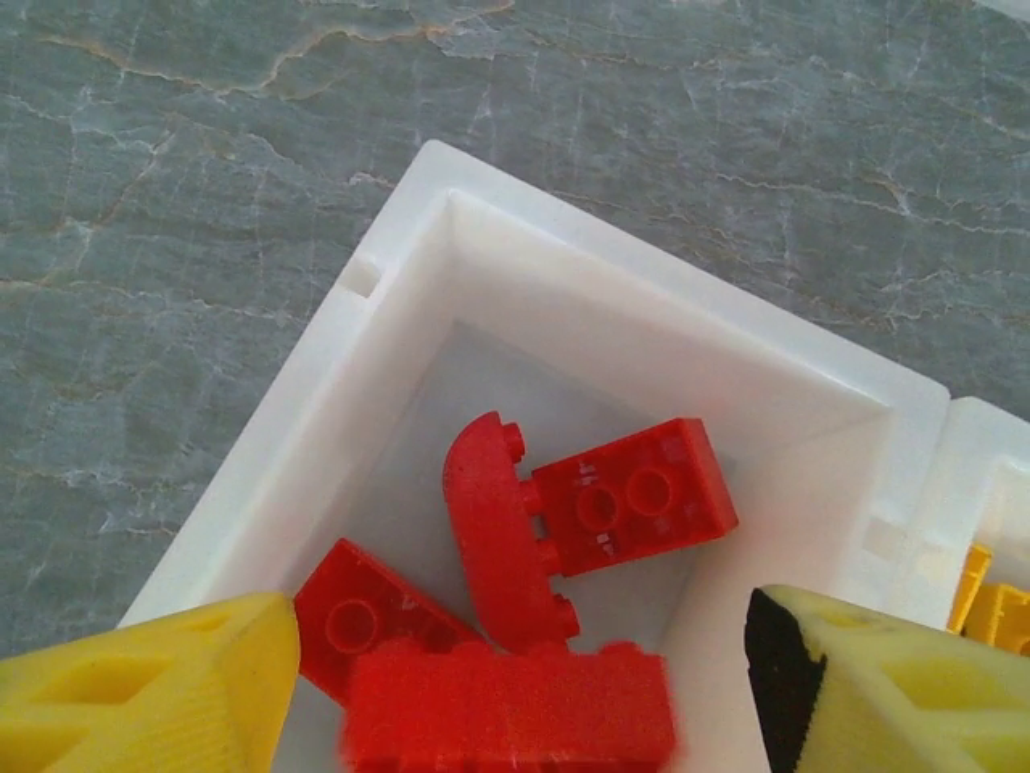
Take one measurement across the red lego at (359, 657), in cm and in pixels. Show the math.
True span ≈ 3.2 cm
Edge pixels: (330, 697), (411, 586)
Span in the image = √((411 − 330)² + (697 − 586)²) = 137 px
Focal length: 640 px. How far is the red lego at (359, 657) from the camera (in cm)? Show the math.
Depth = focal length × true span ÷ span in the image = 640 × 3.2 ÷ 137 = 14.9 cm
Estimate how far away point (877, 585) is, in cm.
11.5
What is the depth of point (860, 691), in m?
0.06
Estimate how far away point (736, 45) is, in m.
0.24
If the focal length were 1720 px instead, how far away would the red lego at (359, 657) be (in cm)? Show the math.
Depth = focal length × true span ÷ span in the image = 1720 × 3.2 ÷ 137 = 40.2 cm
